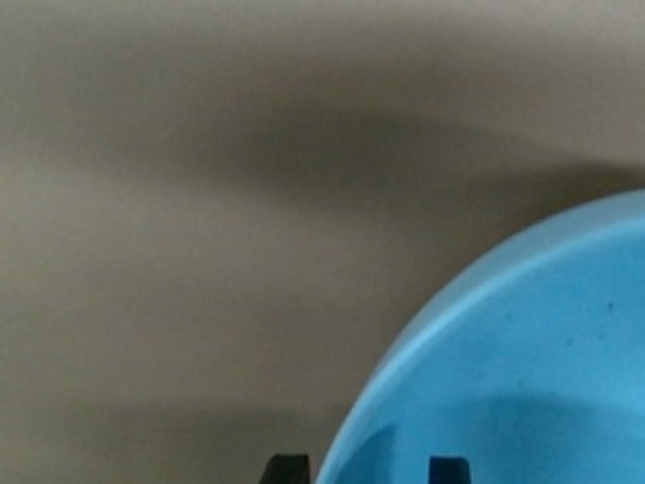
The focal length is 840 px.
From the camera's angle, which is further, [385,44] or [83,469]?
[83,469]

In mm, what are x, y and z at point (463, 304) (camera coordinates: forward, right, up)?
(129, 22, -10)

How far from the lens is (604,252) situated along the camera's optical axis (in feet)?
0.526

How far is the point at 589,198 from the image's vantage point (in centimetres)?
16.7

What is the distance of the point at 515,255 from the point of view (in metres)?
0.133

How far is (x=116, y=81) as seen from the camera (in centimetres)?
17.0

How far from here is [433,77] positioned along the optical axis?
0.162 meters

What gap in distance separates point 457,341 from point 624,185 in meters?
0.047

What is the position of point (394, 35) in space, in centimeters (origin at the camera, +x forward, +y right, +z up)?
(16.0, 1.4, 4.0)

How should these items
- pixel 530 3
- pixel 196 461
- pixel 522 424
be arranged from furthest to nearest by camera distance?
pixel 196 461 → pixel 522 424 → pixel 530 3

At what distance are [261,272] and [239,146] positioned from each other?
0.028 m

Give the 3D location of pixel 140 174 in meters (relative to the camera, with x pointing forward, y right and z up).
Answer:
(0.176, -0.037, 0.014)

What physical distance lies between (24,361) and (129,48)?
7.5cm

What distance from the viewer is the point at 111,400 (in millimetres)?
197

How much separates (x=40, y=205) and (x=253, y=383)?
5.9 centimetres

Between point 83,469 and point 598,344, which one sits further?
point 83,469

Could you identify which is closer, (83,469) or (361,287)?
(361,287)

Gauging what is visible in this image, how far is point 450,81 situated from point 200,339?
7.8 cm

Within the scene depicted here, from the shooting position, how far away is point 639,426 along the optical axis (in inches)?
6.94

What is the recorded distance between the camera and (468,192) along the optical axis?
170mm

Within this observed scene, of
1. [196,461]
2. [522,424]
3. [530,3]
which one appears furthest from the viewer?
[196,461]

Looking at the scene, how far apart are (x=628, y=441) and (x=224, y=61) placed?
0.116m

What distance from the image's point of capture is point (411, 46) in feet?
0.526
